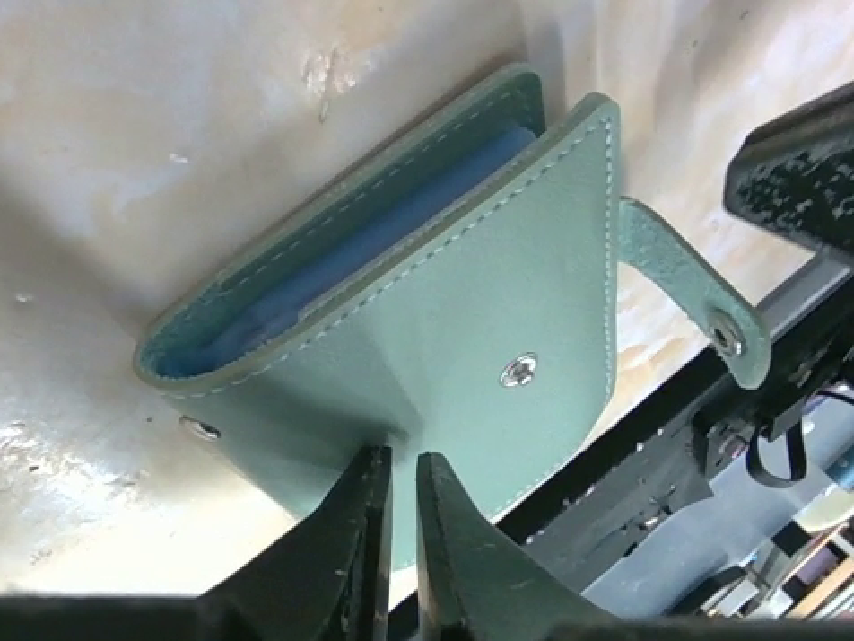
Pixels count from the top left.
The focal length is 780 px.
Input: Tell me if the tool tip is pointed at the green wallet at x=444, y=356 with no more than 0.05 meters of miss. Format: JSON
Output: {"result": true}
